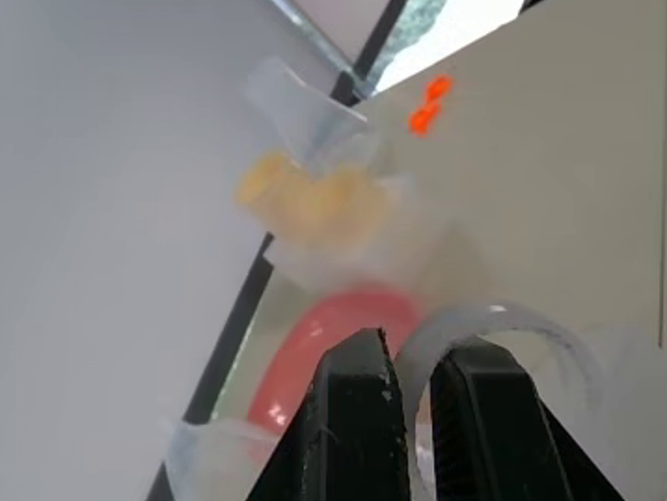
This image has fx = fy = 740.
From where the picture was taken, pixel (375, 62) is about 107.4 centimetres away.
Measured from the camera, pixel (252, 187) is 56.7 centimetres away.
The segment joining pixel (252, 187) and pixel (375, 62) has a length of 56.6 centimetres.
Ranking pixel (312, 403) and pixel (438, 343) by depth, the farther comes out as pixel (438, 343).
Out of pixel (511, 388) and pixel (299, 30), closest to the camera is pixel (511, 388).
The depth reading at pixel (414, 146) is 67.8 centimetres.
